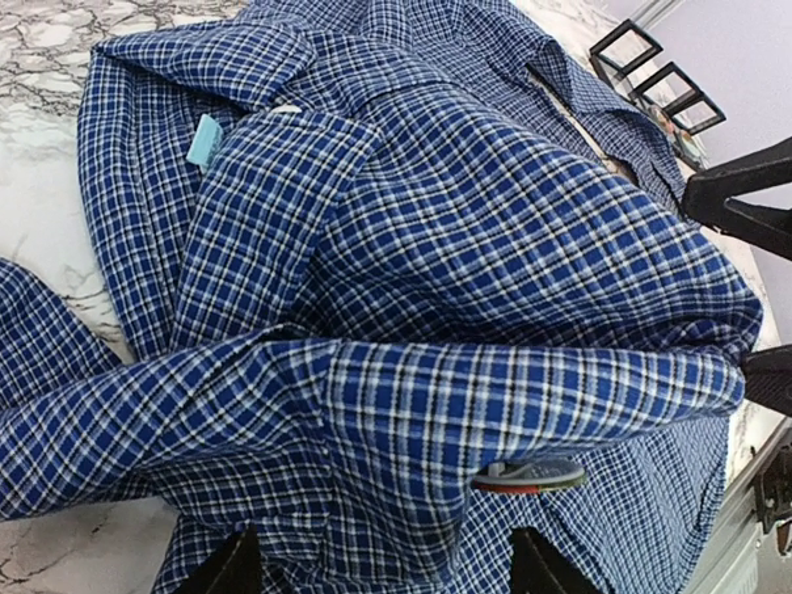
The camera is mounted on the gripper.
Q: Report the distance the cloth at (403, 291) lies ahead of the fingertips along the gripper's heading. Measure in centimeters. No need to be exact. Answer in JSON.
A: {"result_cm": 6}
